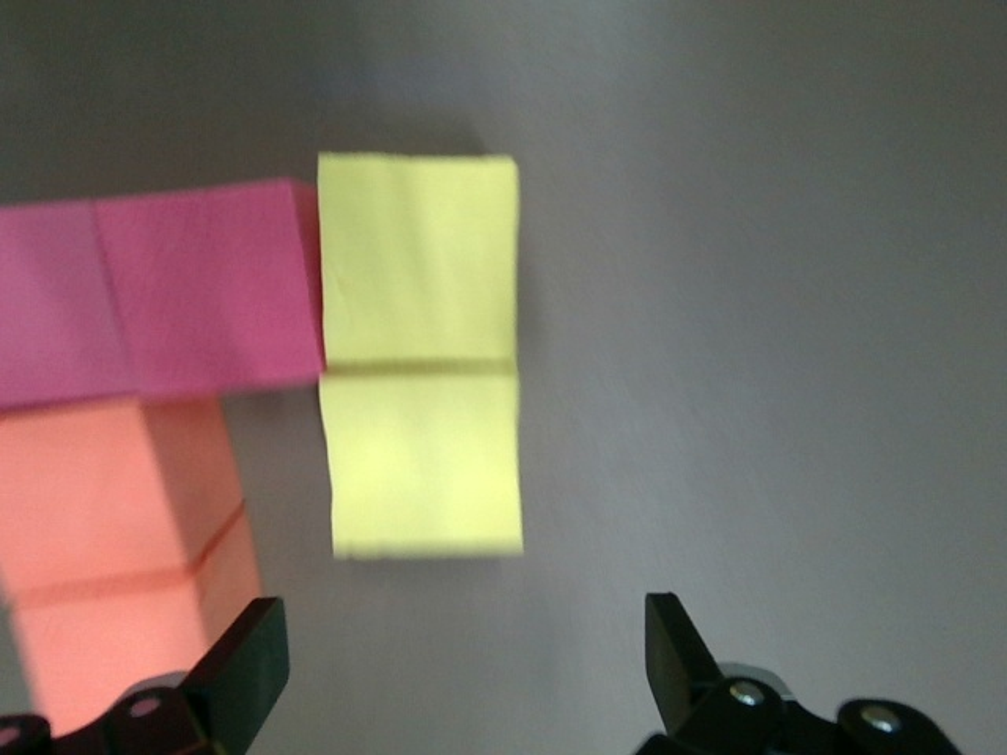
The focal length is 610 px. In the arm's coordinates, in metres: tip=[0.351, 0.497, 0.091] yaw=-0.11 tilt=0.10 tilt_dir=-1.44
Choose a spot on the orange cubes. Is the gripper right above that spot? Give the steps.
Orange cubes: pixel (126, 565)
Where the gripper would land: (470, 540)
Gap right in the picture: about -0.115 m
Gap up in the picture: about -0.008 m
Picture right, in the arm's axes = (cos(yaw), sin(yaw)) = (cos(-0.11), sin(-0.11)) = (0.994, -0.110)
Picture up, in the arm's axes = (-sin(yaw), cos(yaw)) = (0.110, 0.994)
Move = gap right * picture right + gap up * picture up = -0.115 * (0.994, -0.110) + (-0.008) * (0.110, 0.994) = (-0.115, 0.005) m
New position = tip + move = (0.351, 0.497) + (-0.115, 0.005) = (0.236, 0.502) m
Length of the move = sqrt((-0.115)^2 + 0.005^2) = 0.115 m
Lined up (within 0.02 m)? 0.115 >= 0.02, so no
